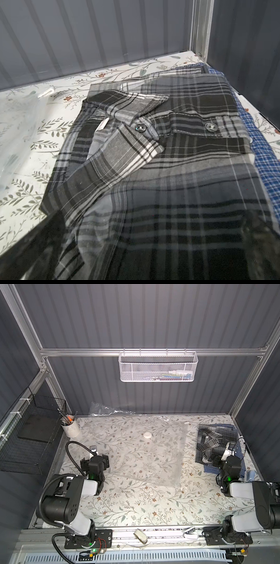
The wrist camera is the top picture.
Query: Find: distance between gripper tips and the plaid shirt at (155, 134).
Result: 0.132 meters away.
